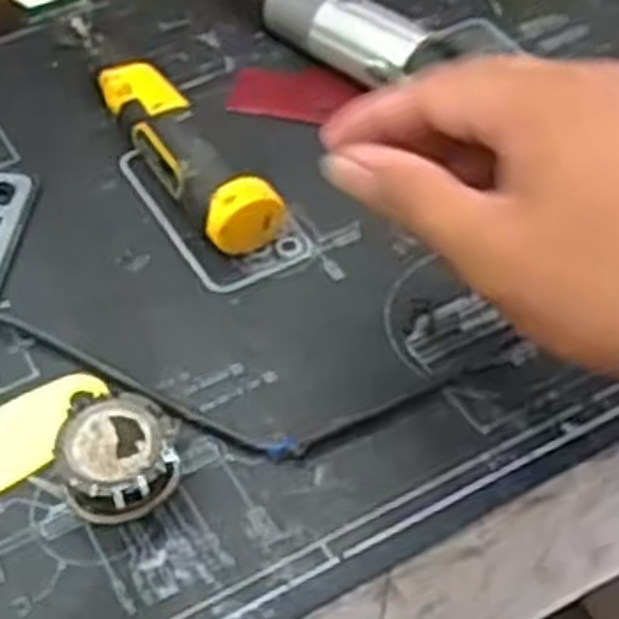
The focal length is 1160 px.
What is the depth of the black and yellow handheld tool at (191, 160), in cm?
47.5
